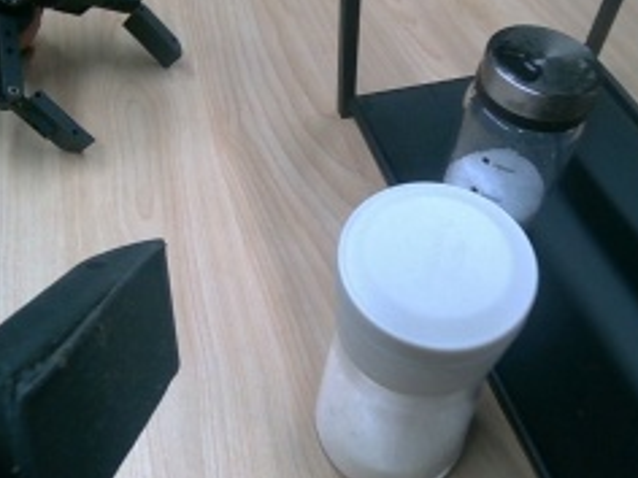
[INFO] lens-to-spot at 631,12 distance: 50.0 centimetres
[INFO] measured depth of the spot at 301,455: 26.5 centimetres
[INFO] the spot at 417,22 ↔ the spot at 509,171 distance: 24.8 centimetres
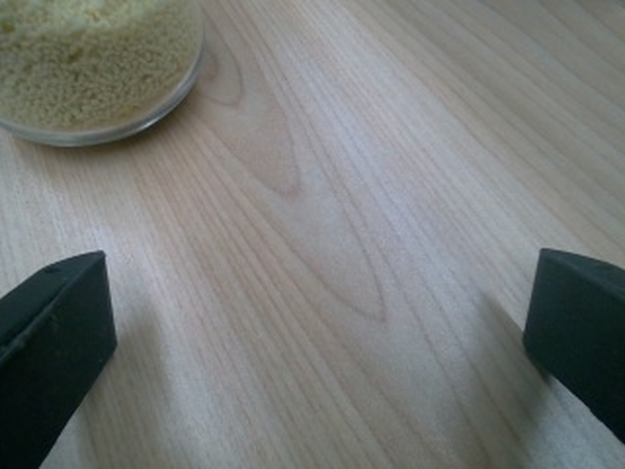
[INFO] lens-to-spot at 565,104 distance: 16.1 centimetres
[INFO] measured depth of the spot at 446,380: 11.2 centimetres
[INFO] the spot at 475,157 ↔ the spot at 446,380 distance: 7.5 centimetres
